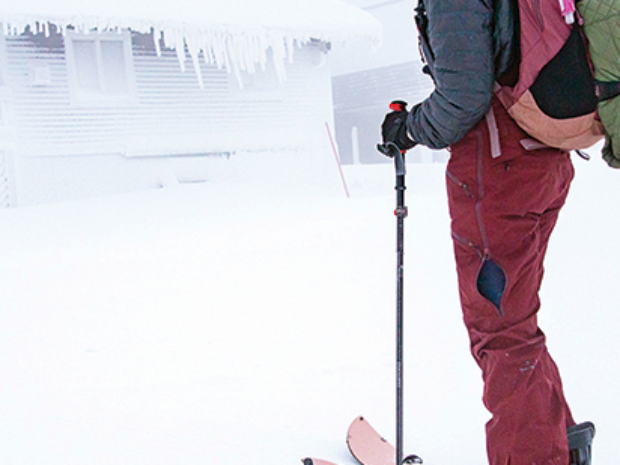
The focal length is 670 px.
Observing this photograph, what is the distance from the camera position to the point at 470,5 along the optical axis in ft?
4.97

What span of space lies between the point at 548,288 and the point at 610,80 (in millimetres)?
3394

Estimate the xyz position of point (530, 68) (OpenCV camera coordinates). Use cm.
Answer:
(51, -38, 155)

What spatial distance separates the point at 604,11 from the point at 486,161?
427mm

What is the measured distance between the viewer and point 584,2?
156 cm

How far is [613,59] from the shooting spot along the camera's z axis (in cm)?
152

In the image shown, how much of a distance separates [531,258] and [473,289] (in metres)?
0.16

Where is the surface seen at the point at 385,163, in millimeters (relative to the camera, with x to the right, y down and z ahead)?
(2224, -2056, 19846)

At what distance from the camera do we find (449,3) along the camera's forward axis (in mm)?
1528

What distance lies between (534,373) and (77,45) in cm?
1148

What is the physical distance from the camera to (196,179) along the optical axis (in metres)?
12.3

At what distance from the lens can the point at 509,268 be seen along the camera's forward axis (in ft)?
5.43

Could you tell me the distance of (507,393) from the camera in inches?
66.4

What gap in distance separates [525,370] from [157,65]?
37.8 ft

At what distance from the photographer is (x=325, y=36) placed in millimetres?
11878

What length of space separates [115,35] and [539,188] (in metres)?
11.4

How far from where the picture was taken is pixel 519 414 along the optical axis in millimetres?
1685

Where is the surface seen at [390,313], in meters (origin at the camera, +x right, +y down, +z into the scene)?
(0.51, 0.51, 4.30)
